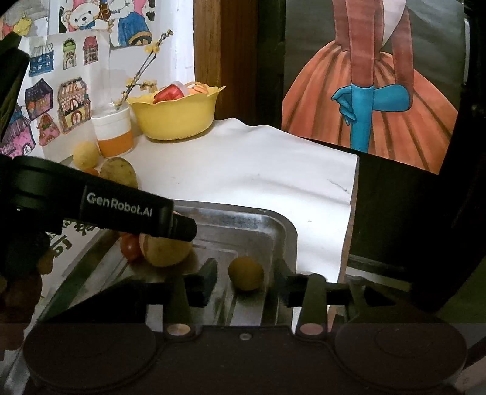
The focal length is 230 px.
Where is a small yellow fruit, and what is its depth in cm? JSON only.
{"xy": [246, 273], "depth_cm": 16.7}
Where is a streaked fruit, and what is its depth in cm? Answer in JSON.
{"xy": [165, 249], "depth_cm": 17.8}
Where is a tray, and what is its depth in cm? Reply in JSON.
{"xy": [273, 226], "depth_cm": 22.5}
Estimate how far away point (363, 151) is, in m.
0.661
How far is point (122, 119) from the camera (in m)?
0.368
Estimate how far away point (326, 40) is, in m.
0.507
